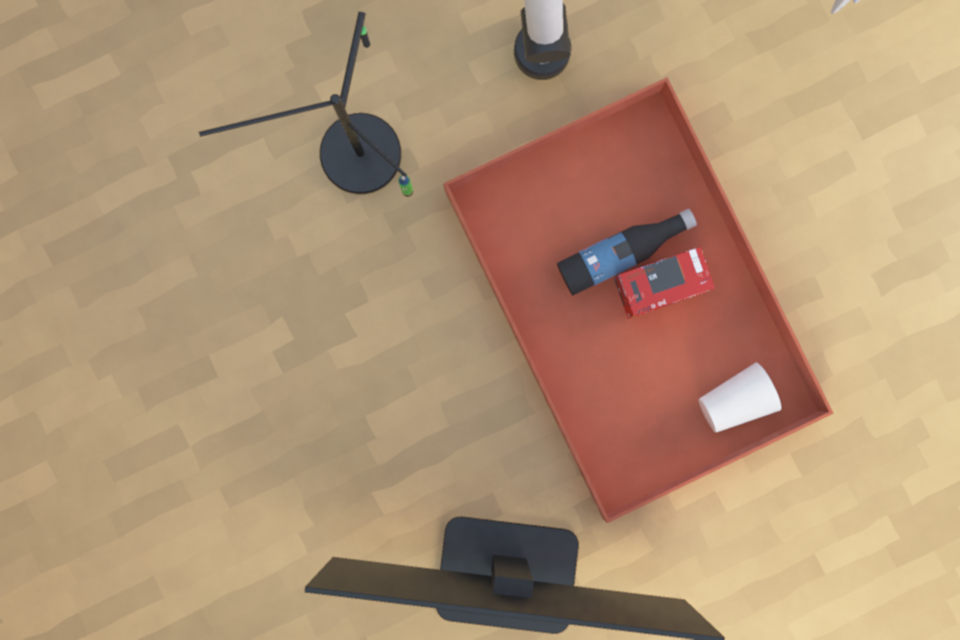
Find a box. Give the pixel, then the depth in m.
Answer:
[664,282], 2.128 m

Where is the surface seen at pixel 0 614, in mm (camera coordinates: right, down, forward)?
(-779, 478, 2176)

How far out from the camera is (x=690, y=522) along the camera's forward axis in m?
2.188

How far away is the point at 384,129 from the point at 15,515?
87.3 centimetres

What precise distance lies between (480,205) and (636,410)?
1.392 ft

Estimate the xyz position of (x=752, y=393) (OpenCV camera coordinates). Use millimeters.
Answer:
(431, 116, 2118)

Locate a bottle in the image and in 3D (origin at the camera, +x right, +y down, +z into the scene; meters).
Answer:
(620, 252), at (0.225, -0.108, 2.148)

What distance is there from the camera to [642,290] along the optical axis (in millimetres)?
2127

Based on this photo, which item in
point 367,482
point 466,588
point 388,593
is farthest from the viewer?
point 367,482

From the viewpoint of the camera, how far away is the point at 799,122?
2.229 m

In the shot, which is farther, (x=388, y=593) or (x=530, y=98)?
(x=530, y=98)

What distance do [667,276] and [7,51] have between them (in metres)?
1.154

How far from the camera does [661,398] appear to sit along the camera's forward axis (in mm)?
2198

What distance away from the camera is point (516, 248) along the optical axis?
2.212m

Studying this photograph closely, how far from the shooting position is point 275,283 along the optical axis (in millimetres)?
2211

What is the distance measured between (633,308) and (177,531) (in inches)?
32.43

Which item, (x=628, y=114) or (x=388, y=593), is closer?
(x=388, y=593)

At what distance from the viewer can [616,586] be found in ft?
7.158

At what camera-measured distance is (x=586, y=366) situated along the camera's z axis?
2.200 metres
